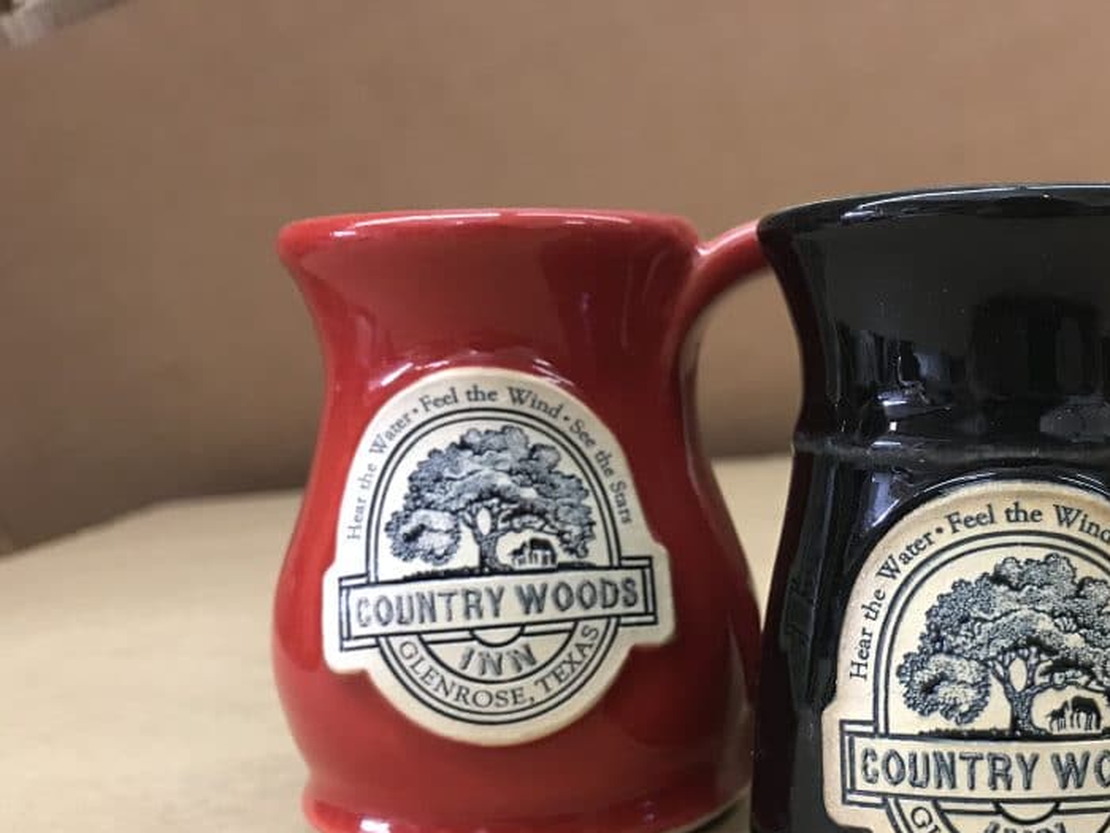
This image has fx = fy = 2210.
Find the depth of the round logo medallion at x=490, y=559. I need it in inches. Roughly is fine. Format: JSON

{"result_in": 16}

Which of the surface at x=549, y=703 and the mug mouth opening at x=1018, y=202 is at the front, depth-wise? Format: JSON

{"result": "mug mouth opening at x=1018, y=202"}

what is distance between the red mug at x=512, y=541 and the mug mouth opening at x=1018, y=202
I need it in inches. Roughly is fine. Format: JSON

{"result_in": 5}

